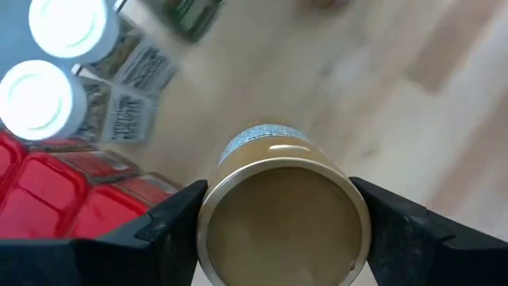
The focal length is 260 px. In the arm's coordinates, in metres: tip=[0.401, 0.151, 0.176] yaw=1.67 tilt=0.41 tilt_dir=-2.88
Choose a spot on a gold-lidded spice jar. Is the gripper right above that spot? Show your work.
Gold-lidded spice jar: pixel (282, 214)
Spot straight below the gripper: (279, 190)
Gap right in the image ~ 0.000 m
Gap up in the image ~ -0.005 m
Image right, in the arm's axes = (cos(yaw), sin(yaw)) = (cos(1.67), sin(1.67)) = (-0.099, 0.995)
Image up, in the arm's axes = (-sin(yaw), cos(yaw)) = (-0.995, -0.099)
Move = gap right * image right + gap up * image up = 0.000 * (-0.099, 0.995) + (-0.005) * (-0.995, -0.099) = (0.005, 0.000) m
Target = tip + move = (0.401, 0.151) + (0.005, 0.000) = (0.406, 0.151) m
Distance to move = sqrt(0.005**2 + 0.000**2) = 0.005 m
Lined up (within 0.02 m)? 0.005 < 0.02, so yes
